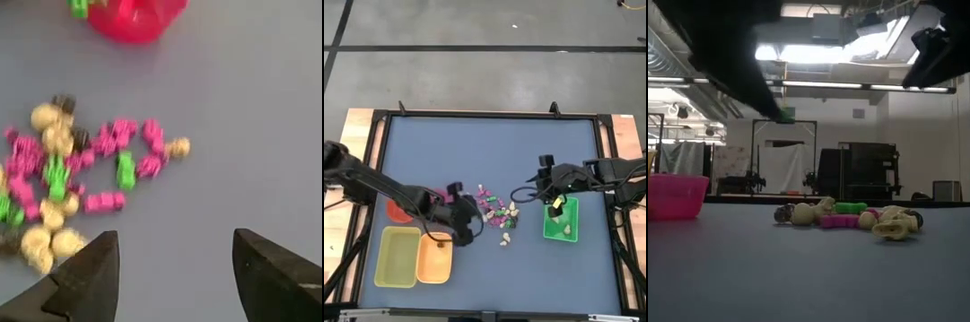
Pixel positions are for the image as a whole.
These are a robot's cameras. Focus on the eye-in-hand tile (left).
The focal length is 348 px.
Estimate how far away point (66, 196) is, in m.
0.27
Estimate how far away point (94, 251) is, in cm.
8.9
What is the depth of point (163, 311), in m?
0.27
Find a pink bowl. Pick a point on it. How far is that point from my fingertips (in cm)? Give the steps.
Where the fingertips would meet: pixel (174, 250), depth ≈ 10.9 cm
Pink bowl: pixel (135, 16), depth ≈ 34.3 cm
Forward = object depth - fingertip depth = 34.3 - 10.9 = 23.4 cm
Right of the fingertips ≈ -1.6 cm
Down from the fingertips ≈ -19.2 cm
Distance = √(forward² + right² + down²) = √(23.4² + (-1.6)² + (-19.2)²) = 30.3 cm
